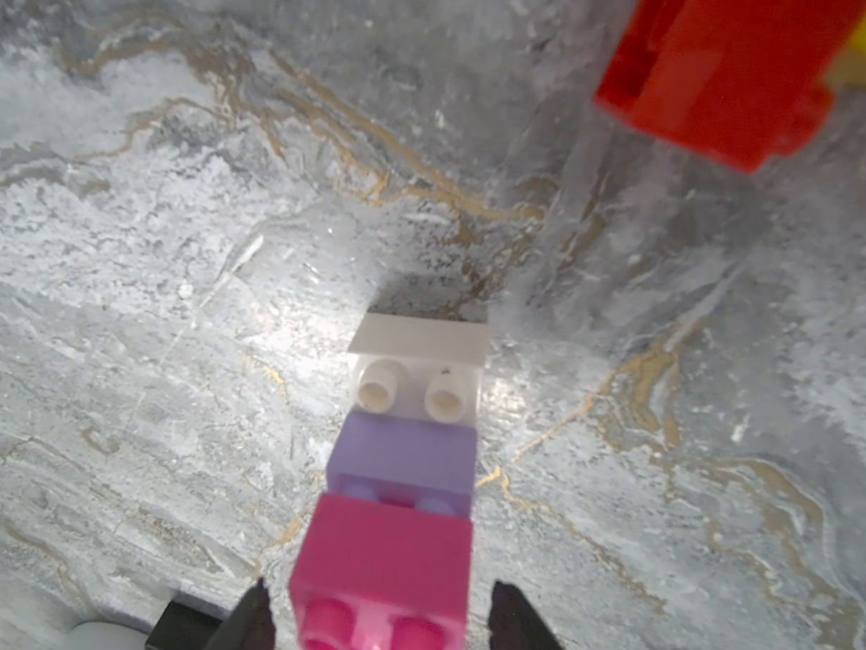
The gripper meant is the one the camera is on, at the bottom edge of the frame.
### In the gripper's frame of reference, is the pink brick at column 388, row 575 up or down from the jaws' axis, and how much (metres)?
Up 0.018 m

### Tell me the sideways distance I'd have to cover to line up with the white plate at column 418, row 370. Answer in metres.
Right 0.006 m

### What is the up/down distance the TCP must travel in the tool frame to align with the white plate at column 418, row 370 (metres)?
Up 0.035 m

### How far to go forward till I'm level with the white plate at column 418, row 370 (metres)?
0.030 m

